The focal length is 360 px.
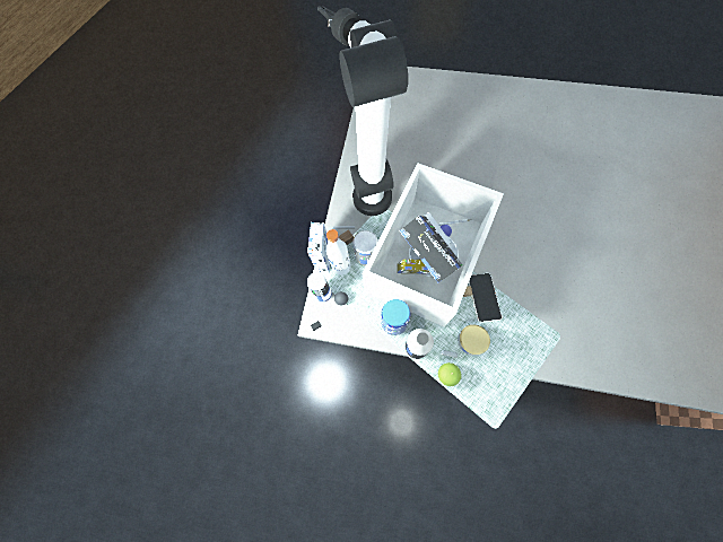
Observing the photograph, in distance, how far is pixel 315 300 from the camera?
110.7 cm

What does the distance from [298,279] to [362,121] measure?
1.181 meters

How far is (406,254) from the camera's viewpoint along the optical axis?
3.741 ft

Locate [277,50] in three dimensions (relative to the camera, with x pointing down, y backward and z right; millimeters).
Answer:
(-1498, -2434, -571)

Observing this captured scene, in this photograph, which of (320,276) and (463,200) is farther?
(463,200)

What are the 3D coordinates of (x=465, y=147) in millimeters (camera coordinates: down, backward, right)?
(-438, -1271, 370)

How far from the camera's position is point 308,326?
42.19 inches

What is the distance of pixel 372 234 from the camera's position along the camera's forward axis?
1052 mm

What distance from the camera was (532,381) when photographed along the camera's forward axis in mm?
1643

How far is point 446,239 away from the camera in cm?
101.8

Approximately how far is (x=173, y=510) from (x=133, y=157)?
1929mm

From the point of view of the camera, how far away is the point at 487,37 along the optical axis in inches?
93.61

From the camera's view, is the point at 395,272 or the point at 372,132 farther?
the point at 395,272

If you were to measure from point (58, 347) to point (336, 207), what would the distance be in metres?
1.670

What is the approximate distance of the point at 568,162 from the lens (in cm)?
123.0

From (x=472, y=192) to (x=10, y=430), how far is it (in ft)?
7.507

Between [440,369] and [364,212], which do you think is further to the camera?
[364,212]
